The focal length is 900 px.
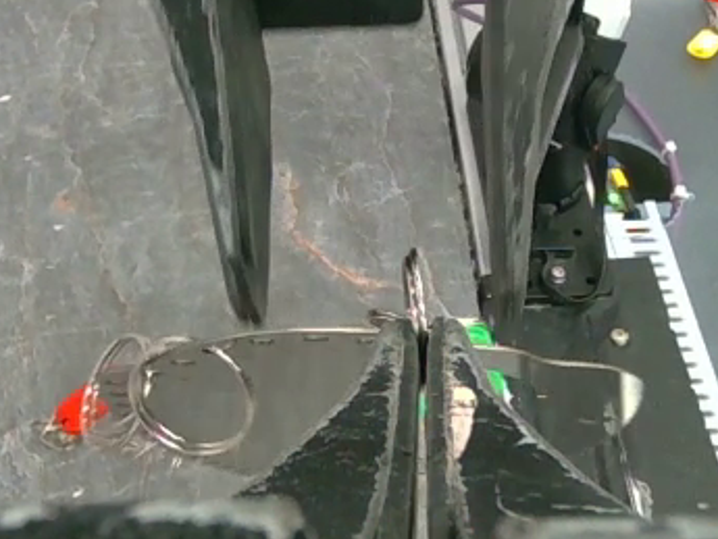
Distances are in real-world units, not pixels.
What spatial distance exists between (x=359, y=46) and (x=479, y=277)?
0.805 ft

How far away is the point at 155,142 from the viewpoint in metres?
0.65

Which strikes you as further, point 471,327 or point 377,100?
point 377,100

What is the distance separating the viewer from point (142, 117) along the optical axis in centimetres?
66.5

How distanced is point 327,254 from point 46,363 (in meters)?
0.18

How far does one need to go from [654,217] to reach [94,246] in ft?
1.21

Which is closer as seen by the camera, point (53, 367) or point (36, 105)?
point (53, 367)

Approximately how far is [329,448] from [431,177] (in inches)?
21.18

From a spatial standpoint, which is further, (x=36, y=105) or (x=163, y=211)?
(x=36, y=105)

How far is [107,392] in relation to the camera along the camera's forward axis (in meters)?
0.52

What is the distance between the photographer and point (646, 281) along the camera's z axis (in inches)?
22.00

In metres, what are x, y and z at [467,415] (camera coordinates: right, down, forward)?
(0.013, 0.016, 0.103)

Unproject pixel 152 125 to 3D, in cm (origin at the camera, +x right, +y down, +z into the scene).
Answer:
(-14.7, -10.4, 65.9)

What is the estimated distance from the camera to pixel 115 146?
2.121ft

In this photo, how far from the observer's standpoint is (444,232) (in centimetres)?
59.1

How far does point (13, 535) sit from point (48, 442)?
1.632 ft

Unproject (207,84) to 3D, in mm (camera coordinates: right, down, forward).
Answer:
(-27, -33, 162)

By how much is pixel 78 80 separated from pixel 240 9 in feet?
1.83

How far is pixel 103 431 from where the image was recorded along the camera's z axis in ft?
1.66

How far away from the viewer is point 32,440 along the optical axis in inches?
19.83

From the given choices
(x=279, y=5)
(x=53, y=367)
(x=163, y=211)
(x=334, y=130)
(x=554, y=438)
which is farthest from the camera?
(x=334, y=130)

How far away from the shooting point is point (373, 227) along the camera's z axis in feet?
1.95

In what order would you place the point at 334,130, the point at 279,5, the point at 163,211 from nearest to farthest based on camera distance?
the point at 279,5 < the point at 163,211 < the point at 334,130
